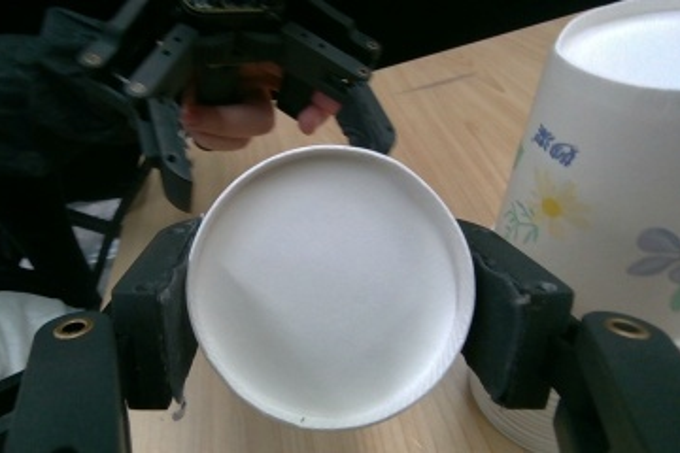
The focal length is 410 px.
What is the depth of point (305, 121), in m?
0.227
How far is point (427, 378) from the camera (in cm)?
7.6
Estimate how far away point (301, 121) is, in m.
0.228
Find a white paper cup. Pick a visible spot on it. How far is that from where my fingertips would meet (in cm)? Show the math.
Where the fingertips would meet: at (320, 250), depth ≈ 11.2 cm
White paper cup: at (331, 284), depth ≈ 7.9 cm
Ahead = object depth - fingertip depth = 7.9 - 11.2 = -3.3 cm
Right of the fingertips ≈ 0.0 cm
Down from the fingertips ≈ 0.5 cm
Distance = sqrt(ahead^2 + right^2 + down^2) = sqrt((-3.3)^2 + 0.0^2 + 0.5^2) = 3.3 cm
